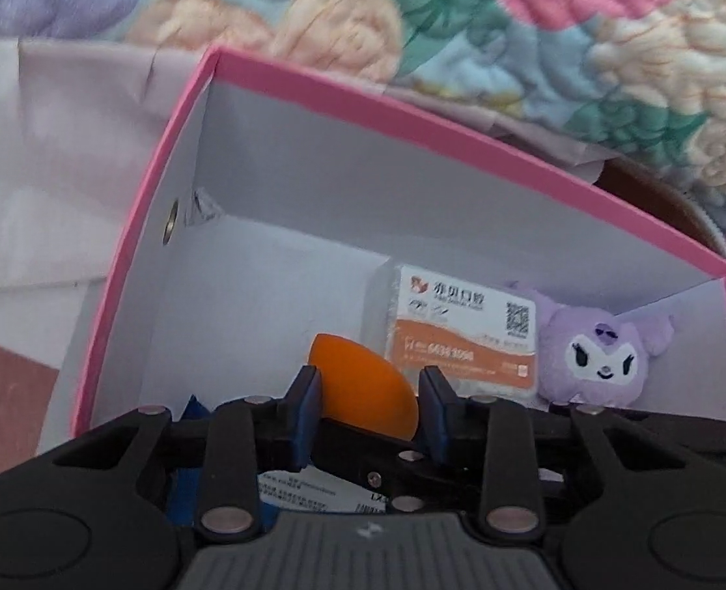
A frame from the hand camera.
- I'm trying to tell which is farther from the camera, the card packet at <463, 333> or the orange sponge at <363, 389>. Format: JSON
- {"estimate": "card packet"}
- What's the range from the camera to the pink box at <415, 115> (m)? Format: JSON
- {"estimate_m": 0.156}
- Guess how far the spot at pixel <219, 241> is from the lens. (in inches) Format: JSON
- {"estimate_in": 9.1}
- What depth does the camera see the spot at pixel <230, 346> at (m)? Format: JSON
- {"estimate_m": 0.218}
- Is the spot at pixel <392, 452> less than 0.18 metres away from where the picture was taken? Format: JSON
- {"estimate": true}
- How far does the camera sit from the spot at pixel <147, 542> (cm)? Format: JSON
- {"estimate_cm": 5.6}
